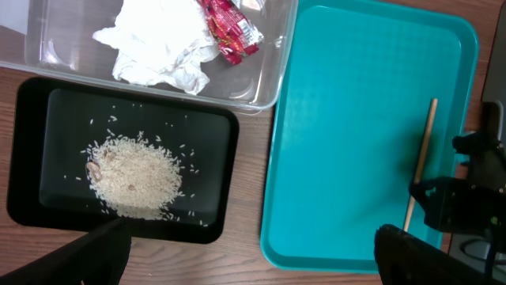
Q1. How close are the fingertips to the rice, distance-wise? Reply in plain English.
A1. Around 324 mm to the rice.

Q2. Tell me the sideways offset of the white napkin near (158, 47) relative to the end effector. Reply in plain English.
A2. It's 124 mm left.

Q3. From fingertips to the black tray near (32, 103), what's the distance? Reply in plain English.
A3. Approximately 375 mm.

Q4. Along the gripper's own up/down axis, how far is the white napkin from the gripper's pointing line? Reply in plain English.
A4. I'd say 37 mm up.

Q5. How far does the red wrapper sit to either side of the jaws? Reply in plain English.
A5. 32 mm left.

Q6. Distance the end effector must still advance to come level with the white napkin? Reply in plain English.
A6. 281 mm or so.

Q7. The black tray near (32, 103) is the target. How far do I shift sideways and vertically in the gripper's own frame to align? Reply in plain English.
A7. It's 284 mm left and 25 mm down.

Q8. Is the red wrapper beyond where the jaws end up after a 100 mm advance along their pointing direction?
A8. yes

